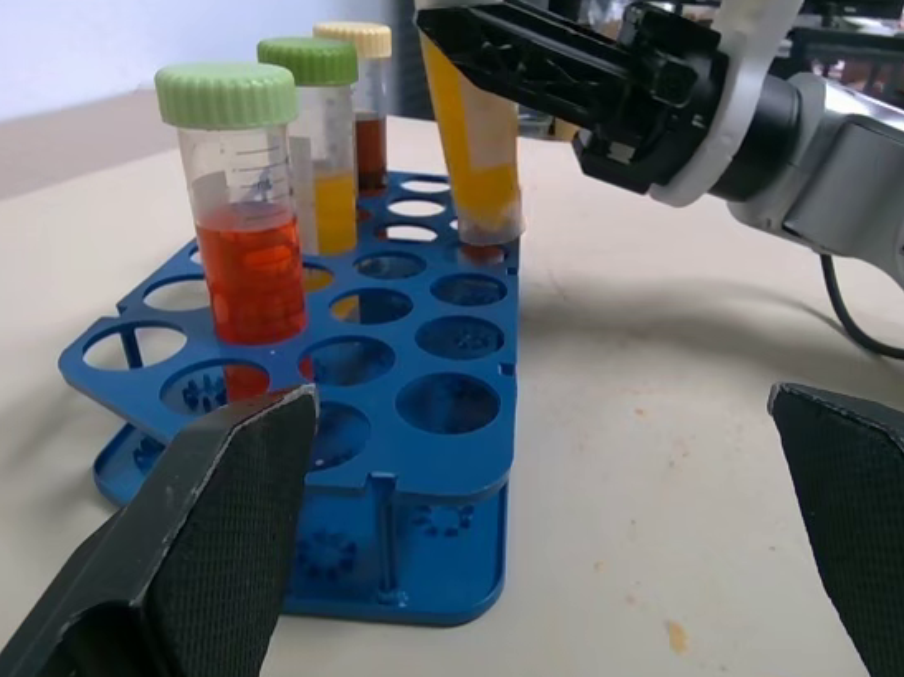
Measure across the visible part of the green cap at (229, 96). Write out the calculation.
Physical size: about 3.4 cm
Edges: (157, 96), (294, 96)
Size in the image = 294 - 157 = 137 px
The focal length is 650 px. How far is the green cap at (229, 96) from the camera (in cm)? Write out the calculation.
Distance = focal length * physical size / size in the image = 650 * 3.4 / 137 = 16.1 cm
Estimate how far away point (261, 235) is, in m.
0.188
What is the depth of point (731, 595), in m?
0.181
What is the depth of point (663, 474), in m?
0.225
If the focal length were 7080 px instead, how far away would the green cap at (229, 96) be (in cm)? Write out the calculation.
Distance = focal length * physical size / size in the image = 7080 * 3.4 / 137 = 175.7 cm
